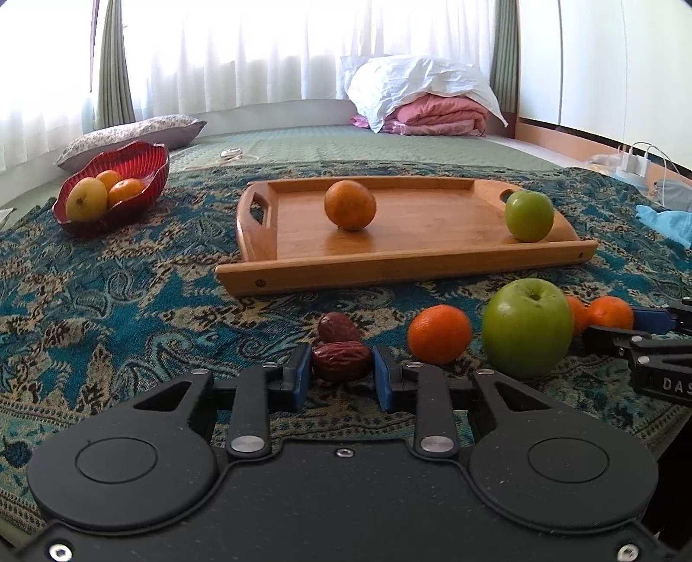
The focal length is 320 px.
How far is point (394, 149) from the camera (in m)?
0.912
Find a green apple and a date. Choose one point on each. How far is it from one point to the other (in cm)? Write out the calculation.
Green apple: at (527, 319), depth ≈ 14.9 cm
Date: at (337, 362), depth ≈ 13.1 cm
Difference in the image plane ≈ 10.0 cm
Depth difference = 14.9 − 13.1 = 1.8 cm
Straight-line distance = √(difference in the image plane² + depth difference²) = √(10.0² + 1.8²) = 10.2 cm
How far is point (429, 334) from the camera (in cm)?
16.5
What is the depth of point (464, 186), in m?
0.486
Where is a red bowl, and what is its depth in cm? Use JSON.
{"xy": [142, 161], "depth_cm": 48.0}
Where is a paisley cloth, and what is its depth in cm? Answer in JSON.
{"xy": [104, 319], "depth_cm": 19.6}
